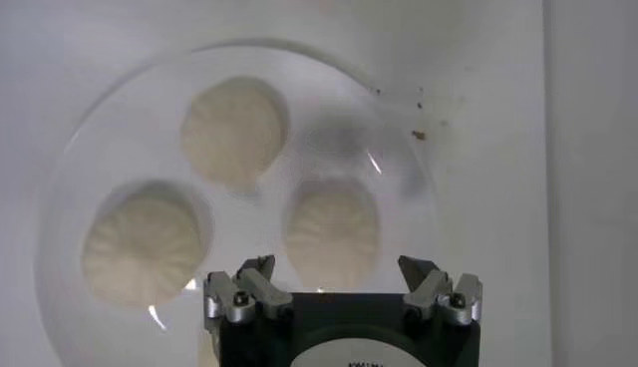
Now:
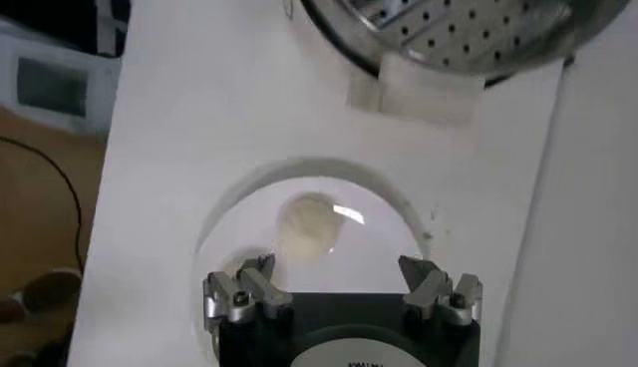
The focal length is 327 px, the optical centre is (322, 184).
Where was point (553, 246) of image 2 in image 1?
[596, 114]
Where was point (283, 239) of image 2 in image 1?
[200, 165]
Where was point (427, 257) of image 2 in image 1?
[425, 167]
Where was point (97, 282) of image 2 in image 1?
out of view
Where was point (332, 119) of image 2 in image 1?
out of view
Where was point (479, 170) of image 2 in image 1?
[469, 36]
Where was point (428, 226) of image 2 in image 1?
[417, 121]
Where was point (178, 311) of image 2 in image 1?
[31, 317]
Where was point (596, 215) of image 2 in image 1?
out of view
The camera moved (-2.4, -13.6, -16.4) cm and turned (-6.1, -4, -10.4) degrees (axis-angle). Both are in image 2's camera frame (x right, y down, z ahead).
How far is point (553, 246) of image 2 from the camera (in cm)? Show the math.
Match in image 1: (596, 114)
Lens distortion: small
Corrected for the turn = (596, 114) rotated by (6.1, 4, 10.4) degrees = (656, 129)
Disparity in y = 129 - 246 = -117 px
Pixels from centre = 129 - 184 = -55 px
Depth = (focal length * move down - pixels from centre * move ahead) / disparity = (327 * (-13.6) - (-55) * (-16.4)) / (-117) = (-4447.2 - 902) / (-117) = -5349.2 / (-117) = 45.7 cm
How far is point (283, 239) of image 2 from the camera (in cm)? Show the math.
Match in image 1: (200, 165)
Lens distortion: small
Corrected for the turn = (200, 165) rotated by (6.1, 4, 10.4) degrees = (232, 111)
Disparity in y = 111 - 239 = -128 px
Pixels from centre = 111 - 184 = -73 px
Depth = (focal length * move down - pixels from centre * move ahead) / disparity = (327 * (-13.6) - (-73) * (-16.4)) / (-128) = (-4447.2 - 1197.2) / (-128) = -5644.4 / (-128) = 44.1 cm
